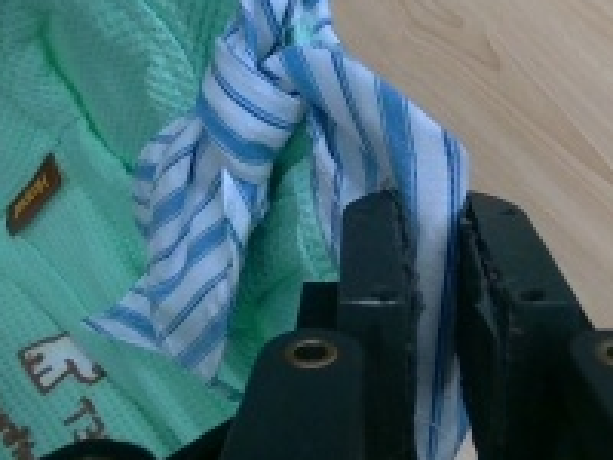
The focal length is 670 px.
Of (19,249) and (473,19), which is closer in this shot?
(19,249)

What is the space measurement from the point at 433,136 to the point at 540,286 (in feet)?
0.075

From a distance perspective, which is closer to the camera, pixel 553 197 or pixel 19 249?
pixel 19 249

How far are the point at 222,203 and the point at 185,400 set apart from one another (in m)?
0.111

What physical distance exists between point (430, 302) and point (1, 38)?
0.112 m

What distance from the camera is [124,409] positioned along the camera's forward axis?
205 mm

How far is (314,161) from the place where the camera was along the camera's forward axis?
0.098 meters

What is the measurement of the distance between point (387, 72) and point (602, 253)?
0.366 feet

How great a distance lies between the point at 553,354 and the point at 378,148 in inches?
1.35

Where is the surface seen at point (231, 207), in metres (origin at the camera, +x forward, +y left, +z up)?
(0.106, 0.011, 0.004)

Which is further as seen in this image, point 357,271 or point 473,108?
point 473,108

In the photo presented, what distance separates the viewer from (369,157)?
90 millimetres

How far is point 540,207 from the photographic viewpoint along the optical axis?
0.832ft

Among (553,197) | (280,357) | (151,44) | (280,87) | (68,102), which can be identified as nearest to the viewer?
(280,357)

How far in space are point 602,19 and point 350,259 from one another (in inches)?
10.64

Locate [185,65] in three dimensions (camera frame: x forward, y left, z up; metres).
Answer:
(0.132, 0.023, 0.032)

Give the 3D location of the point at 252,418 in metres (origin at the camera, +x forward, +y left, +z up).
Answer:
(0.061, 0.005, -0.017)

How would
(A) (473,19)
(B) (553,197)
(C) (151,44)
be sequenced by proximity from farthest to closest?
(A) (473,19), (B) (553,197), (C) (151,44)

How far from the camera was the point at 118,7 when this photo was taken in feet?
0.386

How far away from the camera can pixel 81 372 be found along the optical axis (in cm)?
20.7

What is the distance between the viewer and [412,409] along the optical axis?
7.9 cm

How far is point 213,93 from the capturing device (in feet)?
0.326

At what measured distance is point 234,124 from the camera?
3.92 inches
